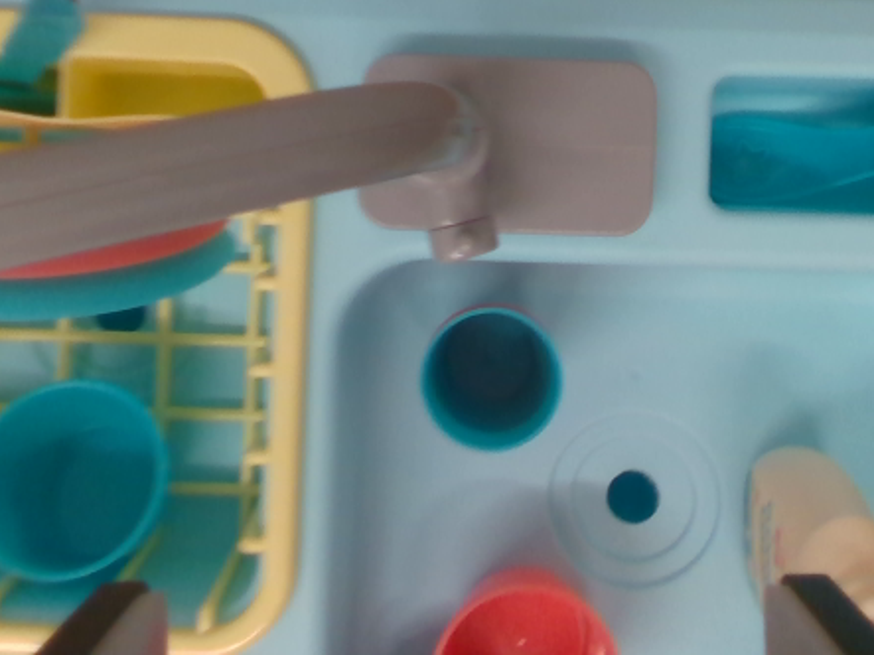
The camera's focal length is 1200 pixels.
A string stretched from the grey faucet at (123, 182) to the teal mug at (66, 482) would measure two hundred fifty-three millimetres.
The picture puts the detergent bottle at a depth of three hundred forty-one millimetres.
From the viewpoint of this photo, the round drain is four hundred fourteen millimetres away.
The real-world width of the round drain is close to fifty-eight millimetres.
The z-distance from the camera to the teal cup is four hundred two millimetres.
